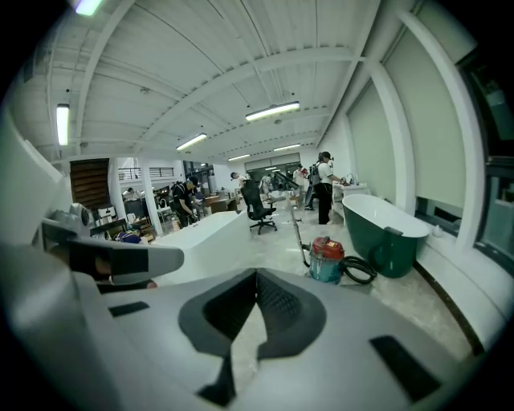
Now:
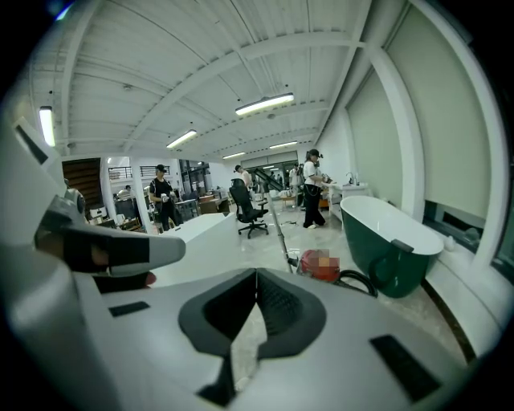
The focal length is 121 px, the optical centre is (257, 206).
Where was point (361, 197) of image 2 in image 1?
[361, 196]
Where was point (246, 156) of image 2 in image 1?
[250, 158]
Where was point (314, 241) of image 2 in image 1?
[320, 235]
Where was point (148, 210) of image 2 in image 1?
[158, 210]
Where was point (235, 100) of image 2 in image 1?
[245, 107]
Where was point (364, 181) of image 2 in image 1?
[363, 181]
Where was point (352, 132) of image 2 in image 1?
[352, 136]
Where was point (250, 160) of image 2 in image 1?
[253, 161]
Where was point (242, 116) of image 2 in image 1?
[250, 121]
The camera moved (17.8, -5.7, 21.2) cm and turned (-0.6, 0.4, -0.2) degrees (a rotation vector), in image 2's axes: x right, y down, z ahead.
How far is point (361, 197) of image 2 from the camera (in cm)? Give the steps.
In image 1: (361, 196)
Lens distortion: too large to triangulate
Estimated depth ≈ 141.0 cm
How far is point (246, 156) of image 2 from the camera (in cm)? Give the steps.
In image 1: (250, 158)
Lens distortion: small
Corrected for the turn = (250, 158) rotated by (0.6, -0.4, 0.2) degrees = (249, 156)
Parallax in x = 249 - 246 = 3 px, too small to triangulate
Estimated depth ≈ 497.4 cm
